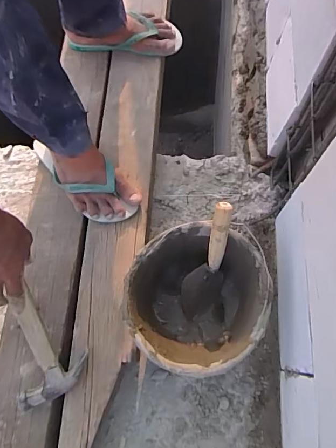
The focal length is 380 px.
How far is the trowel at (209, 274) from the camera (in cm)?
70.9
